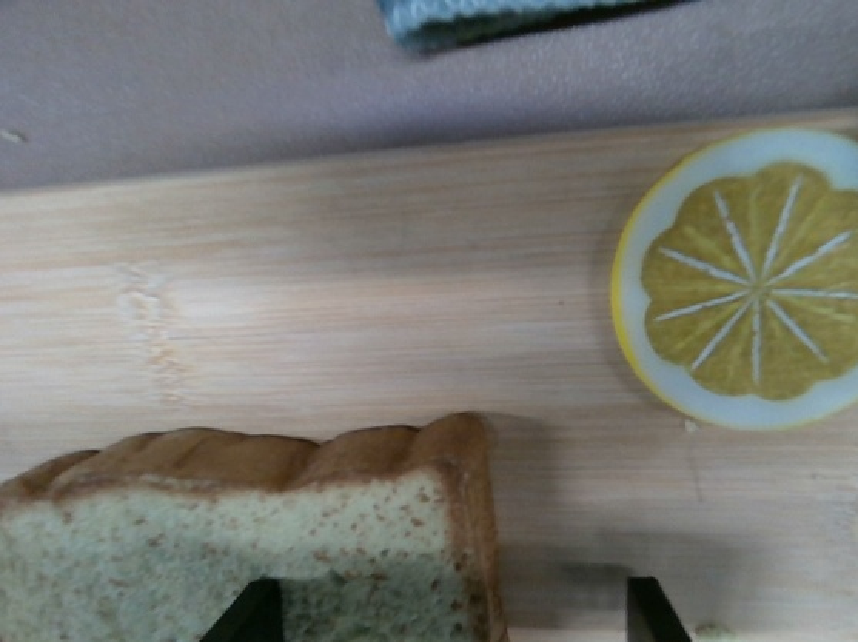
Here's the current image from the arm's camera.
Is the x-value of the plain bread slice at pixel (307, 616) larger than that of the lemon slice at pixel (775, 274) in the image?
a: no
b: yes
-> a
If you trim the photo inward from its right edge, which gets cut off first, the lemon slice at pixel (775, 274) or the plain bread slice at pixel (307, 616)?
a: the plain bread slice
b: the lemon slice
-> b
